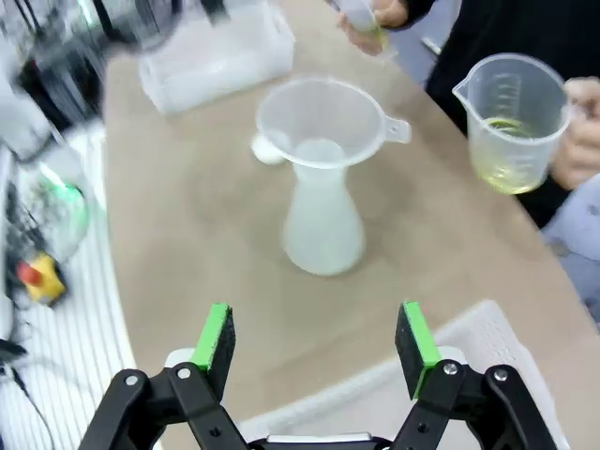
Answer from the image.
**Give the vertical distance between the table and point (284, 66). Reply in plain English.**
Its height is 0.9 inches.

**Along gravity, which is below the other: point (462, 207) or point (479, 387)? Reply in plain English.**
It's point (462, 207).

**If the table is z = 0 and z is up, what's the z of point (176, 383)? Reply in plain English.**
It's 11.8 inches up.

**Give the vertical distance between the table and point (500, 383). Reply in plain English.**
Its height is 11.8 inches.

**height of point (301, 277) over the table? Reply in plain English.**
Its height is 0.0 inches.

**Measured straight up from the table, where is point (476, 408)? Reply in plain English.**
Its height is 11.4 inches.

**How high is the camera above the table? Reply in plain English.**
The camera is at 15.8 inches.

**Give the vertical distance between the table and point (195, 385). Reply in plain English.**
Its height is 11.8 inches.

